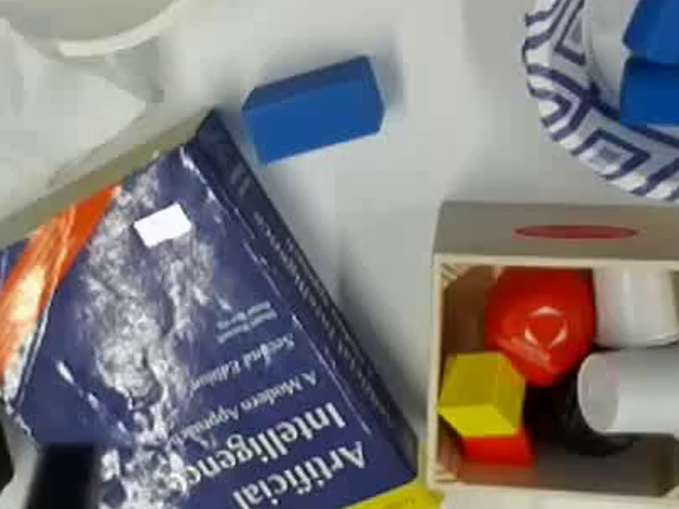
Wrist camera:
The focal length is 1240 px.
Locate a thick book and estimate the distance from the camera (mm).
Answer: column 187, row 366, 630 millimetres
